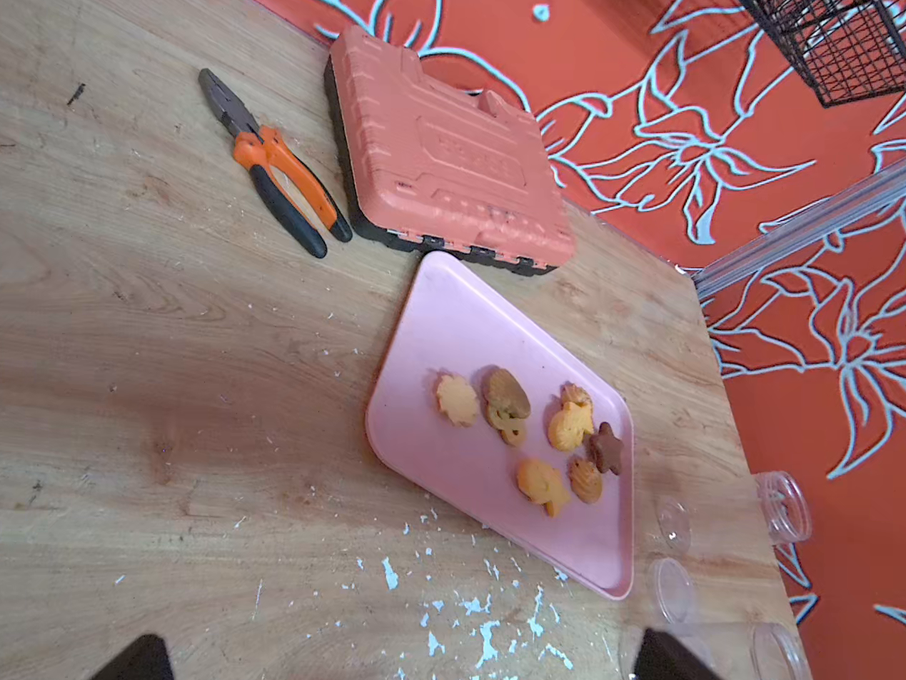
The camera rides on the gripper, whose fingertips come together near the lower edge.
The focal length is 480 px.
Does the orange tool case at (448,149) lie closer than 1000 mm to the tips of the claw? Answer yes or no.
Yes
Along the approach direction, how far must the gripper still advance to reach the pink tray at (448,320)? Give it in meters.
It's 0.372 m.
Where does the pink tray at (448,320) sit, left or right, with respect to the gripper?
The answer is right.
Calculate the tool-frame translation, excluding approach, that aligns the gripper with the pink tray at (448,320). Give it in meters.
Go 0.047 m to the right and 0.065 m down.
